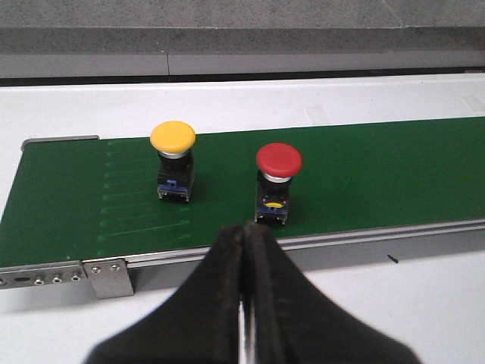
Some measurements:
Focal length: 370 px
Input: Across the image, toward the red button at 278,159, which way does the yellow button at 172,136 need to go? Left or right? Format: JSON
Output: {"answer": "right"}
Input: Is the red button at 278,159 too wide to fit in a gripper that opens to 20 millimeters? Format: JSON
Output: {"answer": true}
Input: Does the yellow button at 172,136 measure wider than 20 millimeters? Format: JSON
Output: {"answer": true}
